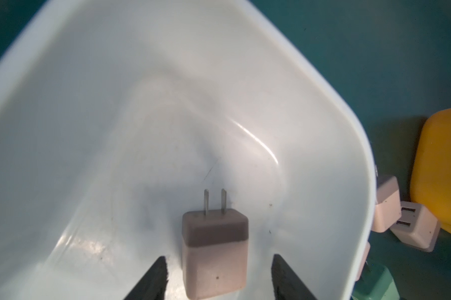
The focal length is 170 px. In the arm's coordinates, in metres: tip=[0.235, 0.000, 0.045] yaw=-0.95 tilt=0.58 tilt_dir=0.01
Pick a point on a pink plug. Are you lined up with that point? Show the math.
Pink plug: at (215, 249)
Where the gripper would land: (219, 252)
Error right in the picture ≈ -0.002 m
Error up in the picture ≈ 0.002 m
Picture right, in the arm's axes = (cos(yaw), sin(yaw)) = (cos(-0.95), sin(-0.95)) = (0.582, -0.813)
Picture up, in the arm's axes = (-sin(yaw), cos(yaw)) = (0.813, 0.582)
Move = error right · picture right + error up · picture up = -0.002 · (0.582, -0.813) + 0.002 · (0.813, 0.582) = (0.000, 0.003) m
Goal = tip + move = (0.235, 0.000) + (0.000, 0.003) = (0.235, 0.003) m
Distance to move = √(0.000² + 0.003²) = 0.003 m
Lined up (within 0.02 m)? 0.003 < 0.02, so yes
